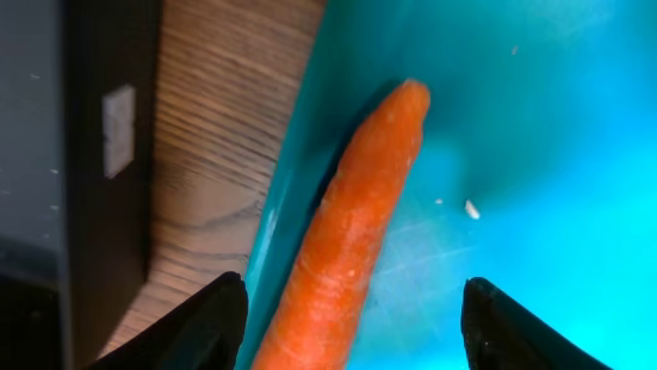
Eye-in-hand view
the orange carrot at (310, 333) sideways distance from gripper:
left 0.5 inches
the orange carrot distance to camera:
4.3 inches
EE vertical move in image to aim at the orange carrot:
down
